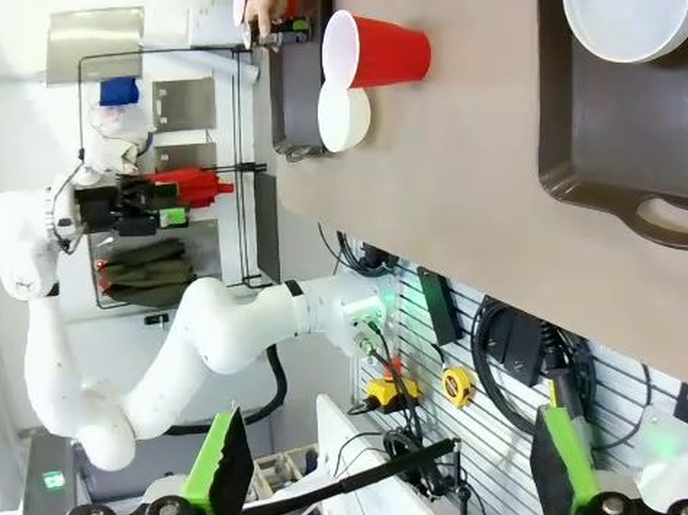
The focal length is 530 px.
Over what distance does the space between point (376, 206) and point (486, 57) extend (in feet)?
1.032

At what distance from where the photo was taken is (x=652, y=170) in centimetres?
35.6

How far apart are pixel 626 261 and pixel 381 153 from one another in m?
0.424

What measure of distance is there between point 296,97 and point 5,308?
396.9cm

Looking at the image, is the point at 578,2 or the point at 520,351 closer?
the point at 578,2

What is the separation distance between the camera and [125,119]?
381.3 centimetres

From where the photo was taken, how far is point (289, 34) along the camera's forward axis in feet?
2.899

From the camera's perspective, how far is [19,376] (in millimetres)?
3964

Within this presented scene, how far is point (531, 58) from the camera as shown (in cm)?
45.6

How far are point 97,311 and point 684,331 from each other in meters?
4.606

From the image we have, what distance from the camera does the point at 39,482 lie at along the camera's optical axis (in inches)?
147.09

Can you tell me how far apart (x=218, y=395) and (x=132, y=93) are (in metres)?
2.674

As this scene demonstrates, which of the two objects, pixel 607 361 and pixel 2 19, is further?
pixel 2 19

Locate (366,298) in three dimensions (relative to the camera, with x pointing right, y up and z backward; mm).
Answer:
(46, -83, -1075)

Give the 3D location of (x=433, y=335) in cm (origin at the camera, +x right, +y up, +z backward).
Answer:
(16.2, -14.3, -94.5)

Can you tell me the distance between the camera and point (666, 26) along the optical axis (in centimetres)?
31.4

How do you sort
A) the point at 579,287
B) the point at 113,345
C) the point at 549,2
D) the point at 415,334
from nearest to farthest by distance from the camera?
the point at 549,2 < the point at 579,287 < the point at 415,334 < the point at 113,345

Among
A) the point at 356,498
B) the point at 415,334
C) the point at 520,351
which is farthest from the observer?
the point at 356,498

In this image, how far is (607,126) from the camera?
1.279 feet

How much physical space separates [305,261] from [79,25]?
2.555 m

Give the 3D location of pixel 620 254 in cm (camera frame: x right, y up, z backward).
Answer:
(23.1, 0.4, -40.0)

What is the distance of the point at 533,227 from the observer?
1.616 feet

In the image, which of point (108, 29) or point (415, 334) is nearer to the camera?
point (415, 334)
